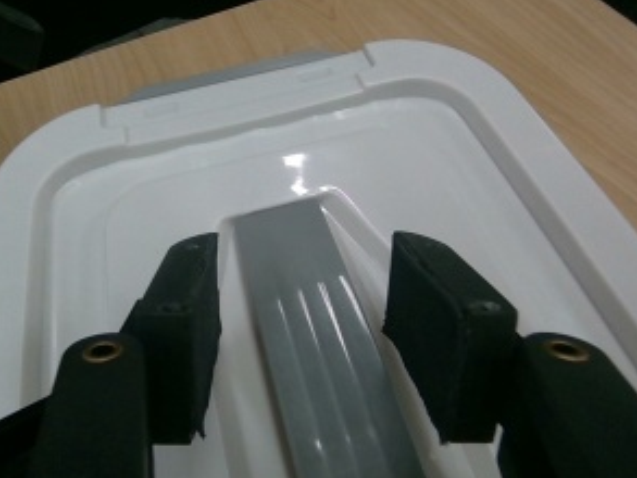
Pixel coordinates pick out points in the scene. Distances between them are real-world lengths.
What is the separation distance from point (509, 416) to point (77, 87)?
37.2 cm

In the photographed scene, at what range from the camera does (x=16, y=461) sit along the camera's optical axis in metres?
0.056

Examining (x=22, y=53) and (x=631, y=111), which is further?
(x=631, y=111)

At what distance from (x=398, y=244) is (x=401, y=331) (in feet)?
0.059

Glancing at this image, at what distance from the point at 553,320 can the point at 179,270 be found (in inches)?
5.23

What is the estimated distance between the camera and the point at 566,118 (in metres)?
0.333

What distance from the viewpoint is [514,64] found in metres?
0.361

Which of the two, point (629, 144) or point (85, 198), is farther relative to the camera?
point (629, 144)

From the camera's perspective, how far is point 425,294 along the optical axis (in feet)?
0.287

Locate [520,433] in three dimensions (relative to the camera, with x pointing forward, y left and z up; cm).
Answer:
(7.2, -2.9, -2.8)

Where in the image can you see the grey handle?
(318, 342)

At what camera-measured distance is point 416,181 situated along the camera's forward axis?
0.618 ft

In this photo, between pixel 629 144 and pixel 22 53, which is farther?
pixel 629 144

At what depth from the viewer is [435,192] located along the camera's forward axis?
187 millimetres

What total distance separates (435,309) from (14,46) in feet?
0.755

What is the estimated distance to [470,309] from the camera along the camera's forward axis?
0.246 ft

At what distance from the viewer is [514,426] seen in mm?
74

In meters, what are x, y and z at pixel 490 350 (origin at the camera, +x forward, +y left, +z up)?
(0.076, -0.026, -0.017)
